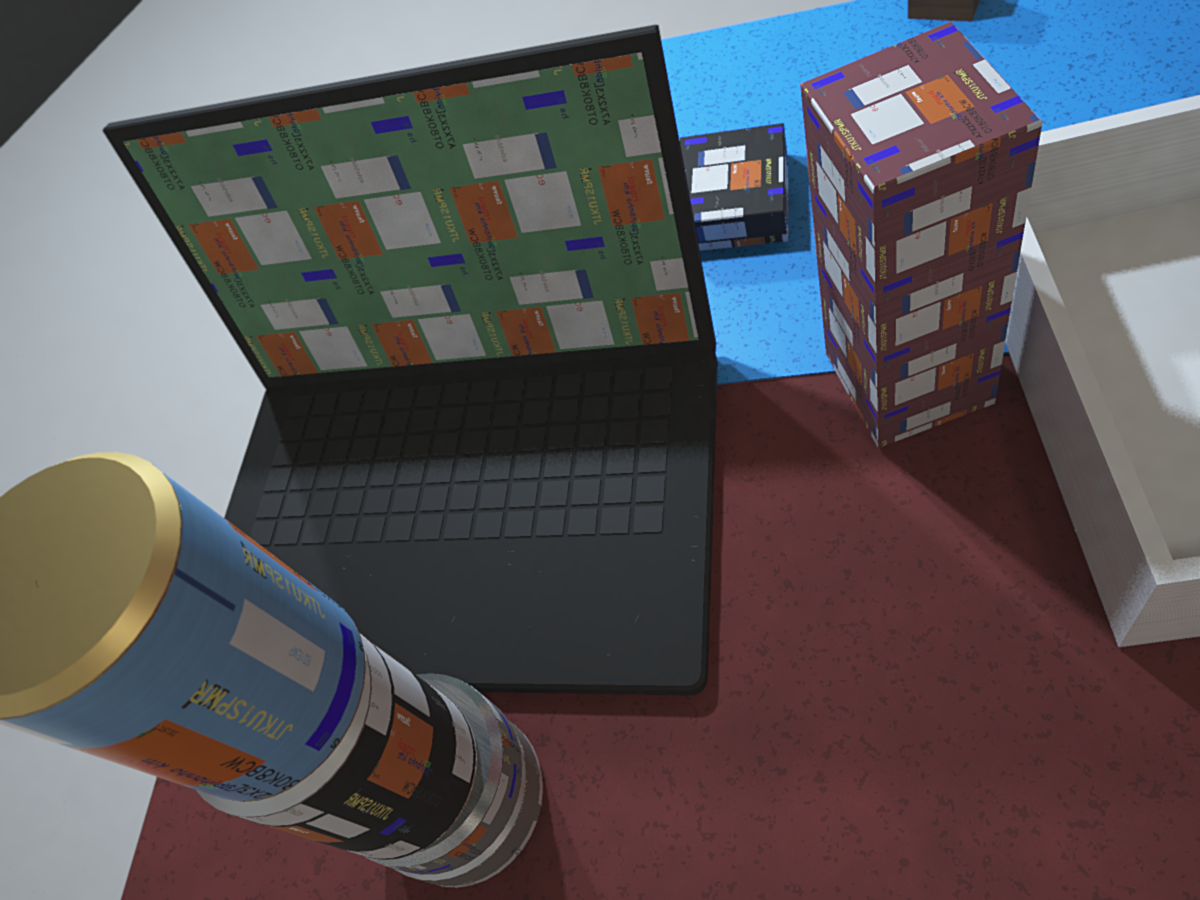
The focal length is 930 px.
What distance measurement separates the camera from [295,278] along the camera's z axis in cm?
57.3

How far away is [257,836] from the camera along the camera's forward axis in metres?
0.495

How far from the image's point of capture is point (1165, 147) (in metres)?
0.505

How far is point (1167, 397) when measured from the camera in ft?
1.588

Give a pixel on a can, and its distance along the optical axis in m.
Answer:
[166,634], 0.232 m

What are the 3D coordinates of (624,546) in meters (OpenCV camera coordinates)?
(0.013, 0.053, 0.512)

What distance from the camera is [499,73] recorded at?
0.460 metres

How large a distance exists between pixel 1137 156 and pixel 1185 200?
0.186ft

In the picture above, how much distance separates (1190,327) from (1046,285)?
4.40 inches

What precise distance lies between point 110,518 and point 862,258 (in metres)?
0.308

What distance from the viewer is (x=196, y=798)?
0.516 m

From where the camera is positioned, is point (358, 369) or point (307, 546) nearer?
point (307, 546)

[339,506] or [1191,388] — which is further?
[339,506]

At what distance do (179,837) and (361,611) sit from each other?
152 mm

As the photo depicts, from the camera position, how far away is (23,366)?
1.949 m

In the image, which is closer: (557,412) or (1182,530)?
(1182,530)

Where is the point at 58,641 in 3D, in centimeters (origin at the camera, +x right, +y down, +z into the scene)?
(-13.1, 4.6, 22.5)

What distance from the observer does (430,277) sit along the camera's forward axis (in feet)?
1.825
